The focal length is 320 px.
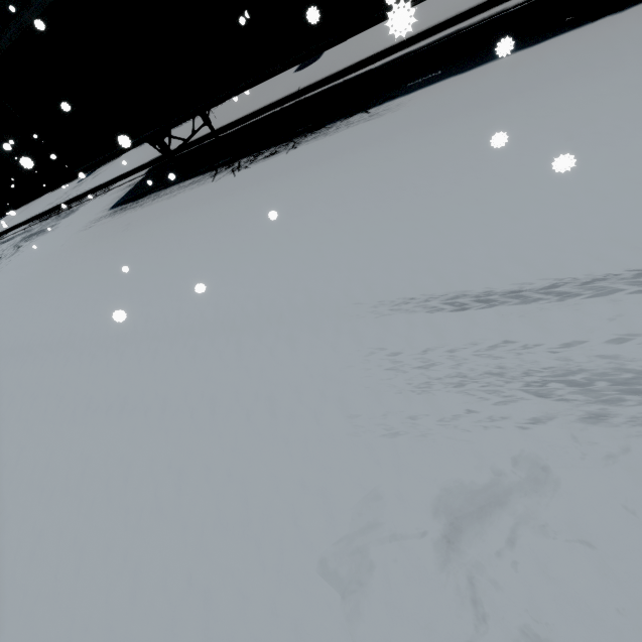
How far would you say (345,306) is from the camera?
3041mm

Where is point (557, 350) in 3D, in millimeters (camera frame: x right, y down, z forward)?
(1473, 182, 2003)

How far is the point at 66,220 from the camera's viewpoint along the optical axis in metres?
12.7

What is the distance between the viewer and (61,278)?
7604 mm

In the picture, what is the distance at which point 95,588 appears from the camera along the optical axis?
2242mm

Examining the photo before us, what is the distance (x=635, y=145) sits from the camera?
9.29ft

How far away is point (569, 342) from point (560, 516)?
101cm

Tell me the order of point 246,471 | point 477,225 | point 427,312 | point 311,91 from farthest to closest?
1. point 311,91
2. point 477,225
3. point 427,312
4. point 246,471

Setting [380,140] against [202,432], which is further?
[380,140]

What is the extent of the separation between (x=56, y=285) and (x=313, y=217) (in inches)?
263

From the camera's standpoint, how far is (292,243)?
166 inches

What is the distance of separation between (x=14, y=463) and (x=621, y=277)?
19.4 feet

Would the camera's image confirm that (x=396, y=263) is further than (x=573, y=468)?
Yes

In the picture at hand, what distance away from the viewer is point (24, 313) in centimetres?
702

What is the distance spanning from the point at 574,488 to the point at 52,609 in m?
3.43

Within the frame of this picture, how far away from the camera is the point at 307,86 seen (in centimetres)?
903

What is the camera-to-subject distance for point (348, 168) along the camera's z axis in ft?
16.4

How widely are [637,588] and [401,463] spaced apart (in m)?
1.04

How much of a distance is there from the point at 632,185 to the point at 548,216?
24.3 inches

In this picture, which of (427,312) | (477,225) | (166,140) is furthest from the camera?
(166,140)

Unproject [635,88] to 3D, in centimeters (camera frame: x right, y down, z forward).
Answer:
(328, -243, 337)

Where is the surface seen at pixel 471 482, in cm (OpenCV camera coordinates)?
(82, 88, 175)

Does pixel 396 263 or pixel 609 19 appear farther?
pixel 609 19
